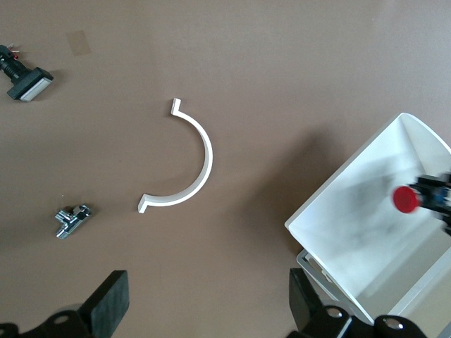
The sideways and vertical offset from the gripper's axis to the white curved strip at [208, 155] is 2.1 cm left and 6.3 cm up.
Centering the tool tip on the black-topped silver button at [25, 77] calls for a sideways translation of 24.0 cm left.
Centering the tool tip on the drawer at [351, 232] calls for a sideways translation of 21.2 cm right.
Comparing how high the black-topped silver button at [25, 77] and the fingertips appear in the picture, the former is higher.
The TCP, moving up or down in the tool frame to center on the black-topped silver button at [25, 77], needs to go 16.3 cm up.
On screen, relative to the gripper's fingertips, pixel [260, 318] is lower.
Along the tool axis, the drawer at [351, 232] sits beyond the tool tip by 27.4 cm.
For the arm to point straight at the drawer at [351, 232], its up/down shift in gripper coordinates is 6.1 cm down.
